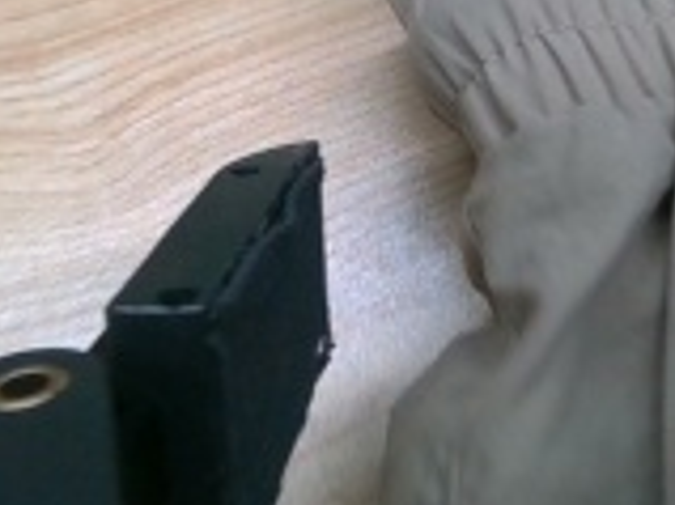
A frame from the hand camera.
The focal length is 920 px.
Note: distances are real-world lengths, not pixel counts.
distance from the spot at (x=252, y=40) to the spot at (x=507, y=468) is roughly 3 inches
The image puts the spot at (x=350, y=74) at a depth of 6 inches.
Between the spot at (x=252, y=40) and the spot at (x=579, y=197), the one that comes first in depth is the spot at (x=579, y=197).
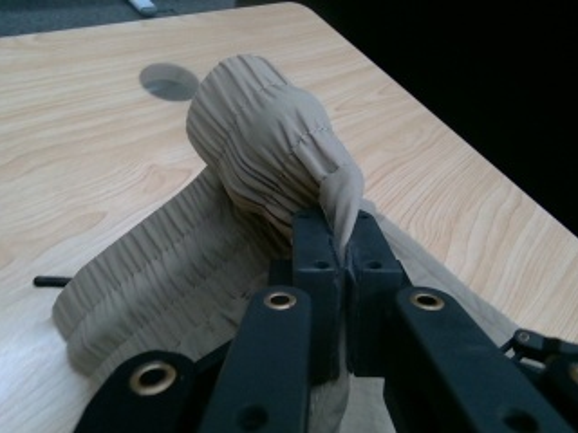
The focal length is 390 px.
distance from the spot at (x=27, y=188) to the spot at (x=29, y=361) is roughly 4 inches
The image puts the spot at (x=242, y=244) at a depth of 6 inches.
Between the spot at (x=275, y=320) and the spot at (x=102, y=262), the one that comes first in depth is the spot at (x=275, y=320).
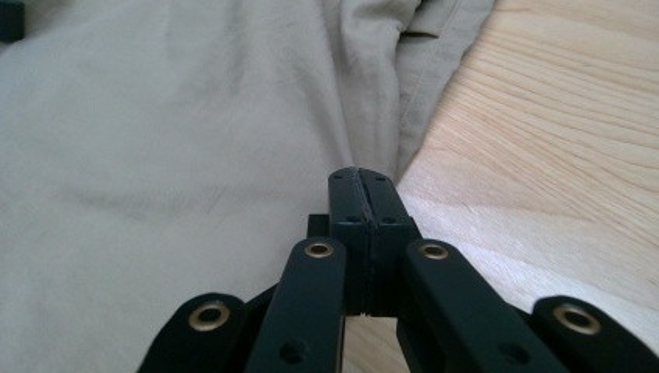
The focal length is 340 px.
distance from the spot at (x=624, y=171) to the spot at (x=305, y=338) is roughly 5 inches
The image puts the spot at (x=624, y=171) at a depth of 5 inches.
Between the spot at (x=151, y=263) and the spot at (x=305, y=338), the one that comes first in depth is the spot at (x=305, y=338).
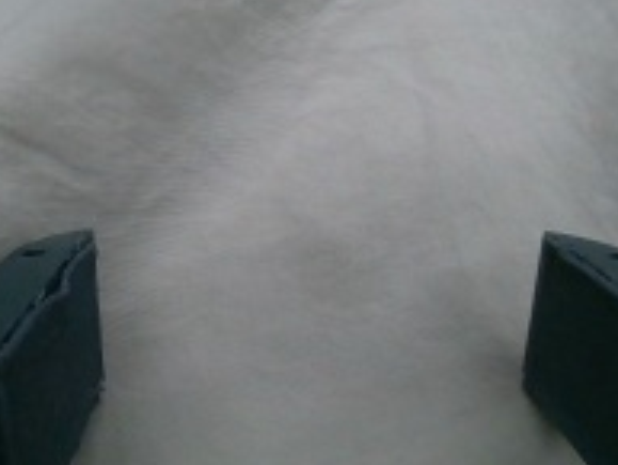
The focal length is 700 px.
distance from the spot at (x=366, y=460) to the spot at (x=273, y=158) is roughly 2 inches
The image puts the spot at (x=472, y=248) at a depth of 4 inches.
Between the spot at (x=312, y=152) and the spot at (x=1, y=357), the one that comes first in depth is the spot at (x=1, y=357).
